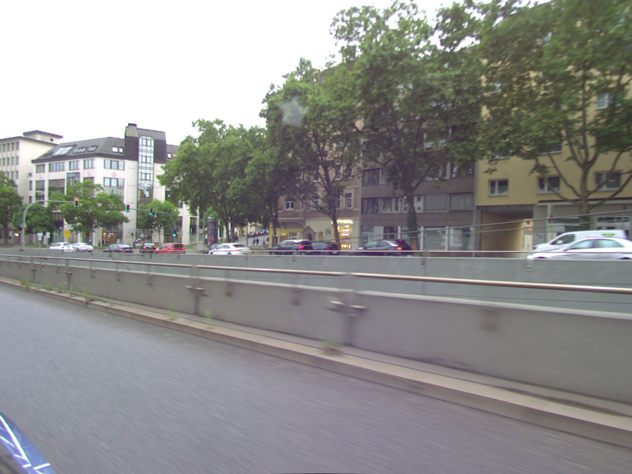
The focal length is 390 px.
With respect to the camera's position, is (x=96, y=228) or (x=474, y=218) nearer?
(x=474, y=218)

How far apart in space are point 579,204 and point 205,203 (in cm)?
4233

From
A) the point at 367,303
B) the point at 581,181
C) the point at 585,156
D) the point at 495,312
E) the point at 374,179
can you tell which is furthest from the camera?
the point at 374,179

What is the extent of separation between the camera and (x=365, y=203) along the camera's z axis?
43.4 m

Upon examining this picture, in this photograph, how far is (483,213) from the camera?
3407 centimetres

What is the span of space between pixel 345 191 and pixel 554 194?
68.7ft

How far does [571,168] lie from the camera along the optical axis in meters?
29.0

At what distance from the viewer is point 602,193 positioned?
90.9 ft

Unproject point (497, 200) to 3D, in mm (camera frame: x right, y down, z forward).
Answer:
(15210, -2969, 32738)

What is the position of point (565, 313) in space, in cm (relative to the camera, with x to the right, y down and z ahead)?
(715, 212, 1117)

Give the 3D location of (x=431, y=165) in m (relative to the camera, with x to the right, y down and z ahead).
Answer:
(9.03, -5.40, 30.49)

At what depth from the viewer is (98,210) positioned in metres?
71.0

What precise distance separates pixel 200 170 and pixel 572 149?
114 ft

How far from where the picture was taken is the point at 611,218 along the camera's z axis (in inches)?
1300

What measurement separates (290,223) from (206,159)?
12420 mm

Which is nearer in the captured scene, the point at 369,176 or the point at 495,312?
the point at 495,312

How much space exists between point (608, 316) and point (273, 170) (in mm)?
27360

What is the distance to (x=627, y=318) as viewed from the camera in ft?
33.6

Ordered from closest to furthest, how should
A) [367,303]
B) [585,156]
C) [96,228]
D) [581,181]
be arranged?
[367,303]
[585,156]
[581,181]
[96,228]

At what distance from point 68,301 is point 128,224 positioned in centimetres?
7056

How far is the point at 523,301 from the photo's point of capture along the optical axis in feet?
38.9

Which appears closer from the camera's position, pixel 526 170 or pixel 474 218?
pixel 526 170

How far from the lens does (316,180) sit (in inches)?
1589
